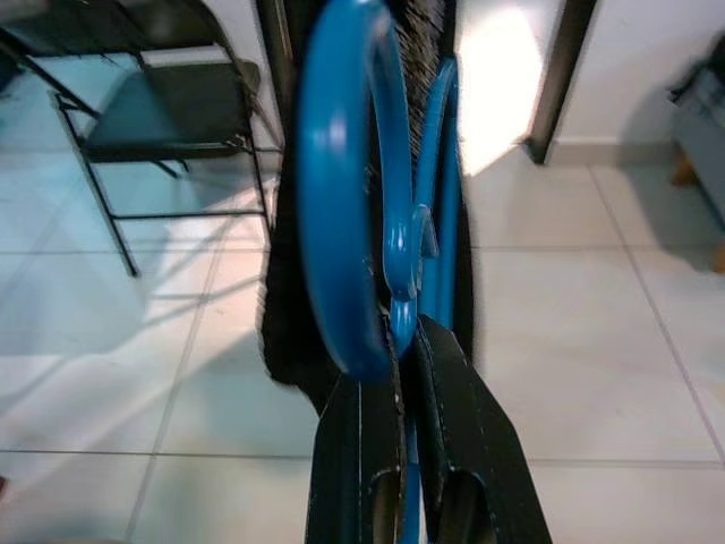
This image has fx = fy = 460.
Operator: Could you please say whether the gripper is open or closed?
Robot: The gripper is closed on something blue.
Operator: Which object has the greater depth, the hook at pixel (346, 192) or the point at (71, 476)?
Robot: the point at (71, 476)
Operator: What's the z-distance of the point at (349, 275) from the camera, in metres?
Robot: 0.063 m
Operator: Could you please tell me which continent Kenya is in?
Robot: Kenya is in Africa.
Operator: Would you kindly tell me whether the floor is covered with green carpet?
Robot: No, the floor is covered with pale tiles.
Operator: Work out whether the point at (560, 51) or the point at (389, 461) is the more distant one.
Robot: the point at (560, 51)
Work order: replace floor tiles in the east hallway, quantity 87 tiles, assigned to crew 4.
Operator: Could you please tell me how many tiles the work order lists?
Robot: 87 tiles
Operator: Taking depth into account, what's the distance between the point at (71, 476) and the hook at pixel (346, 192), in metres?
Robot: 1.022 m
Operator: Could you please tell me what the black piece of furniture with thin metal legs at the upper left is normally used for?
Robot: Sitting on
